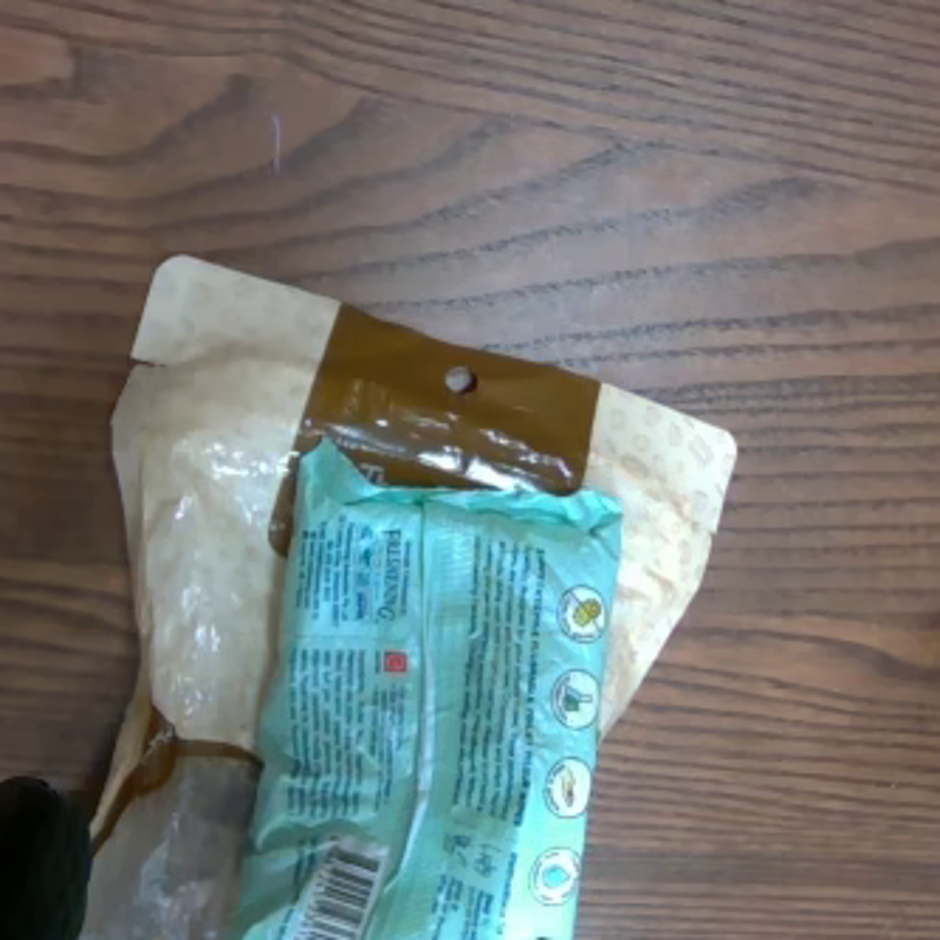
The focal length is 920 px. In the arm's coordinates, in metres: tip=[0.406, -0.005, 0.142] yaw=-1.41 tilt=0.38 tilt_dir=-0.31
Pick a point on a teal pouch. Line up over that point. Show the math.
Teal pouch: pixel (444, 611)
Going straight down, the gripper lands at: (422, 606)
Error right in the image ≈ 0.005 m
Error up in the image ≈ -0.002 m
Image right, in the arm's axes = (cos(yaw), sin(yaw)) = (cos(-1.41), sin(-1.41)) = (0.160, -0.987)
Image up, in the arm's axes = (-sin(yaw), cos(yaw)) = (0.987, 0.160)
Move = error right × image right + error up × image up = 0.005 × (0.160, -0.987) + (-0.002) × (0.987, 0.160) = (-0.001, -0.005) m
Goal = tip + move = (0.406, -0.005) + (-0.001, -0.005) = (0.405, -0.010) m
Distance to move = √((-0.001)² + (-0.005)²) = 0.005 m
Lined up already (within 0.02 m)? 0.005 < 0.02, so yes
